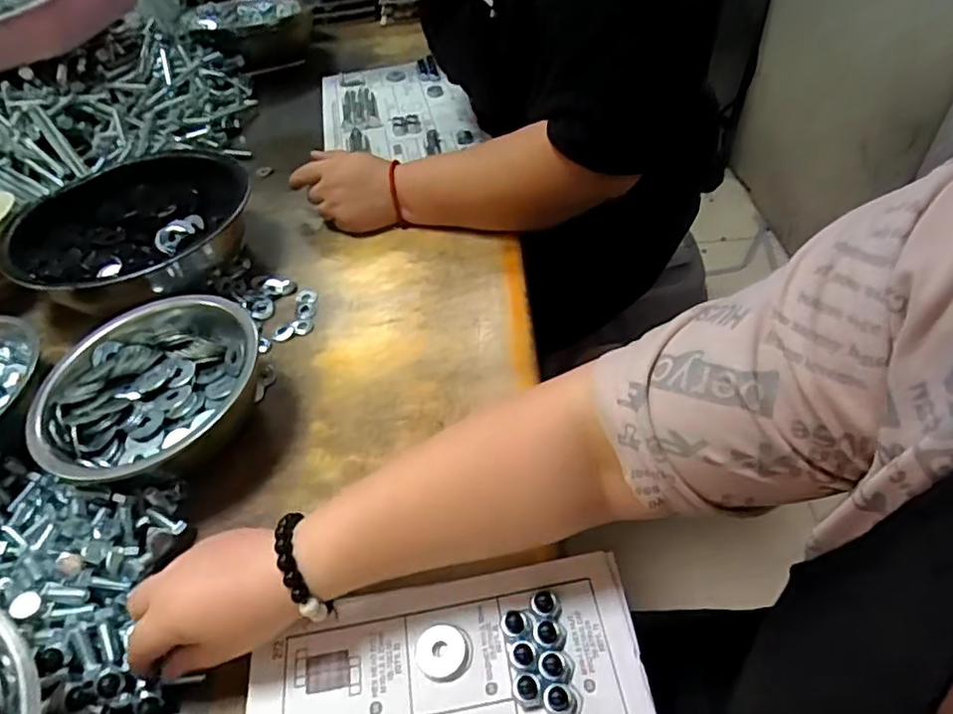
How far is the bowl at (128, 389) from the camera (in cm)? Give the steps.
Edges: (33, 399), (257, 399)
Physical size ≈ 18.0 cm
Apparent size = 257 - 33 = 224 px
Focal length ≈ 610 px
Distance from the camera = focal length × physical size / apparent size = 610 × 18.0 / 224 = 49.0 cm
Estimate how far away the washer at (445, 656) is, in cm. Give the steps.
Edges: (442, 623), (442, 682)
Physical size ≈ 3.5 cm
Apparent size = 682 - 623 = 59 px
Distance from the camera = focal length × physical size / apparent size = 610 × 3.5 / 59 = 36.2 cm
